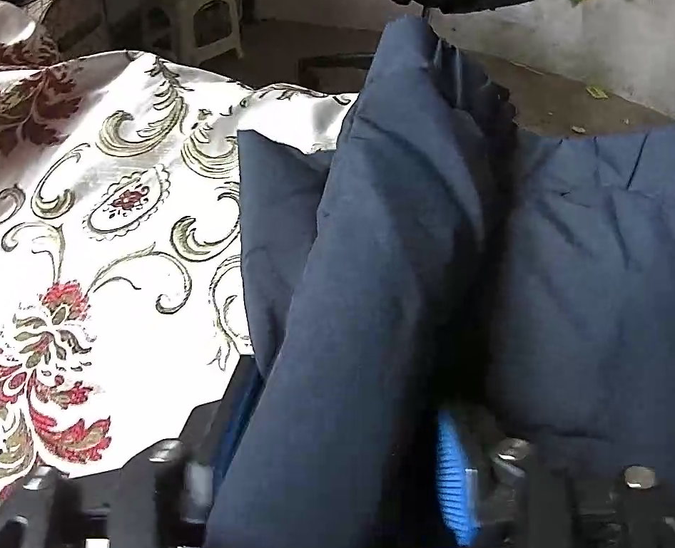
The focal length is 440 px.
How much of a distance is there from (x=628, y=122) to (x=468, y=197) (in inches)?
73.02

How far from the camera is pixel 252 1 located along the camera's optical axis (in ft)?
5.094

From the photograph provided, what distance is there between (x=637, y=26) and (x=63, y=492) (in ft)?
6.901

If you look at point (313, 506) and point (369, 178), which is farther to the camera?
point (369, 178)

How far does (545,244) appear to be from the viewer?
0.141m

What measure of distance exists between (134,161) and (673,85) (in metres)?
2.198

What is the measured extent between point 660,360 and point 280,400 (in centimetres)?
11.6

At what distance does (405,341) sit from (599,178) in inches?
5.21

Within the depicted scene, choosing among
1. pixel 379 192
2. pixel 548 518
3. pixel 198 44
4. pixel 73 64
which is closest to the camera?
pixel 548 518

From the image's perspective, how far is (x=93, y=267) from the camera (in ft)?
0.878

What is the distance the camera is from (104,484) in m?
0.070

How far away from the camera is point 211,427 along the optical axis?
0.279 ft

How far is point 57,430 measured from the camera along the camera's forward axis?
0.200 m

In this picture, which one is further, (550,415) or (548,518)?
(550,415)

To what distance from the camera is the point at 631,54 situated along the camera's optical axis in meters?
1.413

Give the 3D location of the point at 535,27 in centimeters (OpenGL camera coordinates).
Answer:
(81.0, 100.0, -145.4)

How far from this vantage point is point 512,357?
0.124 metres

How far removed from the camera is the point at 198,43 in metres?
1.211

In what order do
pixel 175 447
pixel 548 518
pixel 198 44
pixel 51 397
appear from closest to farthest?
pixel 548 518, pixel 175 447, pixel 51 397, pixel 198 44

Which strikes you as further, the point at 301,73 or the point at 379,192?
the point at 301,73

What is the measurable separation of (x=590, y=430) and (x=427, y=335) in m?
0.066

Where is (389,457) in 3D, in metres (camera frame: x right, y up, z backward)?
(0.010, -0.036, -0.081)

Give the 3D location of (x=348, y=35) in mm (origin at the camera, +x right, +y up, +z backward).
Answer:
(43, 953, -1572)
